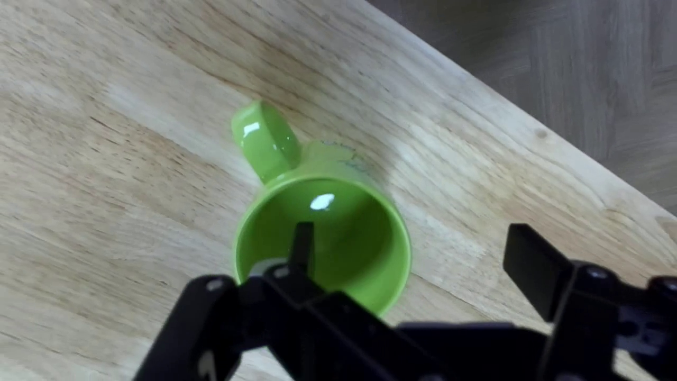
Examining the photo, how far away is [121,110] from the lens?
0.817 ft

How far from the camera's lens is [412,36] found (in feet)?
0.790

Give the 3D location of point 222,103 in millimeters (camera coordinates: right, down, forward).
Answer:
(-76, -57, 250)

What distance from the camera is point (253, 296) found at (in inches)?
4.44

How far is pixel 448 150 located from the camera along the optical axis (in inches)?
10.49

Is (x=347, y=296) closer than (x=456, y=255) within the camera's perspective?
Yes

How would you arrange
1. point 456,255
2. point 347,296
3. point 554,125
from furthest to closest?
point 554,125
point 456,255
point 347,296

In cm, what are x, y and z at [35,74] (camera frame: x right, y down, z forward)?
(-18.8, -7.3, 24.0)

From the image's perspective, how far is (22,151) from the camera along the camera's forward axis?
25.5 cm

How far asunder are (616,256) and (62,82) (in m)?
0.409

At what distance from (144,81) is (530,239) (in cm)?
23.5

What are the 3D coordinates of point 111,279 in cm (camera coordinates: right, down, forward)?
(-16.9, 6.4, 28.7)

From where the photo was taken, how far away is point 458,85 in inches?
9.95

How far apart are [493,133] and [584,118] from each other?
0.925 m

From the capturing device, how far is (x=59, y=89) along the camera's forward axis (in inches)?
9.57

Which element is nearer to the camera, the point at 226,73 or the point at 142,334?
the point at 226,73

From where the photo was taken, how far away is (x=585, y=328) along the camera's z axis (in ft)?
0.283

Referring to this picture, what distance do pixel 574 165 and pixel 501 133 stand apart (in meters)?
0.061

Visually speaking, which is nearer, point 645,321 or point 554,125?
point 645,321

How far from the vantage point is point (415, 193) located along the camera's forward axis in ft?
0.905

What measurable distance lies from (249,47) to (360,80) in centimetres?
7.2

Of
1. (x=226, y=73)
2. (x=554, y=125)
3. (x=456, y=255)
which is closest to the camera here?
(x=226, y=73)

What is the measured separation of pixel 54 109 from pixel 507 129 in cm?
29.6
